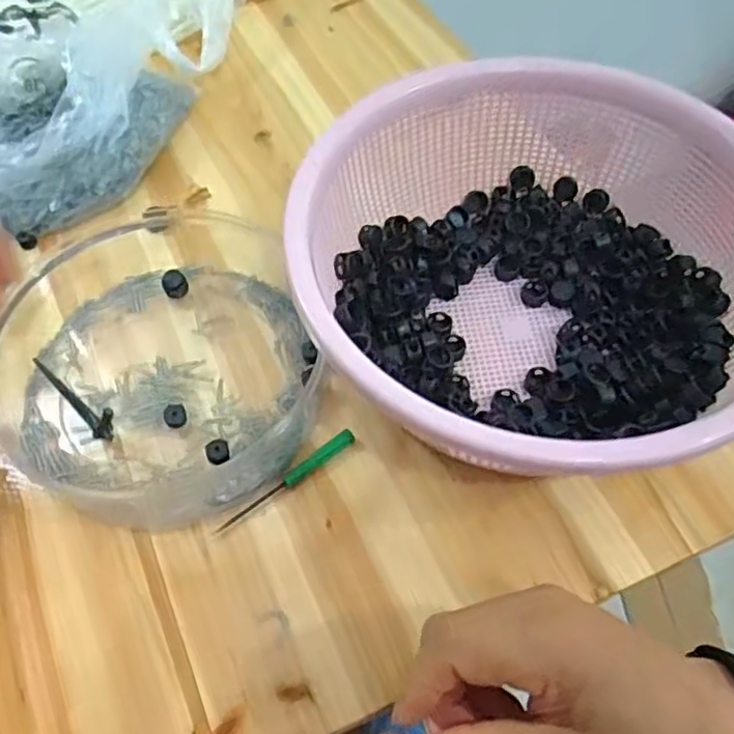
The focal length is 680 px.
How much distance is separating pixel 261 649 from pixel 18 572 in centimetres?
14.5

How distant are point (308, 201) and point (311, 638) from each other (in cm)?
23.8

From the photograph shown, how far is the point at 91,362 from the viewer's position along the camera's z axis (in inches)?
17.52

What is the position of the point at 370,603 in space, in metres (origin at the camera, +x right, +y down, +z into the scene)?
(0.002, 0.127, 0.362)

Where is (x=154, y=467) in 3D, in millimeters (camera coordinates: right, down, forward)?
(-126, 60, 404)

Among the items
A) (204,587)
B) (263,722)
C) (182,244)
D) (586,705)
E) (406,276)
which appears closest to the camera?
(586,705)

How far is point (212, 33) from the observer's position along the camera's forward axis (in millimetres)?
590

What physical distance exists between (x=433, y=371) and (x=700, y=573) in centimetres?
94.4

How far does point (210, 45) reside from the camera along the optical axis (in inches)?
23.25

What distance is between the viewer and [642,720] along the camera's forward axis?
244 mm

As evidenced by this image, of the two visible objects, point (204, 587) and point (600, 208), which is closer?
point (204, 587)

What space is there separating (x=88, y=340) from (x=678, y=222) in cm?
39.4

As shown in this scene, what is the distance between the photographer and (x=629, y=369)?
40.9cm

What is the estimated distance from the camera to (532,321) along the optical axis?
18.11 inches

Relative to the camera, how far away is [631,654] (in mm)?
257

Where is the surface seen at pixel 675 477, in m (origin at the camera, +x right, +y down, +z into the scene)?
(0.181, 0.065, 0.402)

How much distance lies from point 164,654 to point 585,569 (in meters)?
0.229

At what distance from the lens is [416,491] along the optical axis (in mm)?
397

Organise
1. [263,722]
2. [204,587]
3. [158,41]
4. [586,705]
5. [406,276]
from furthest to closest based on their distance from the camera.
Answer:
[158,41], [406,276], [204,587], [263,722], [586,705]

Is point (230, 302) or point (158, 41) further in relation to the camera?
point (158, 41)

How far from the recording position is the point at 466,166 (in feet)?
1.691

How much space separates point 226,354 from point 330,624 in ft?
0.614

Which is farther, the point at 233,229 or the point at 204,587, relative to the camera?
the point at 233,229
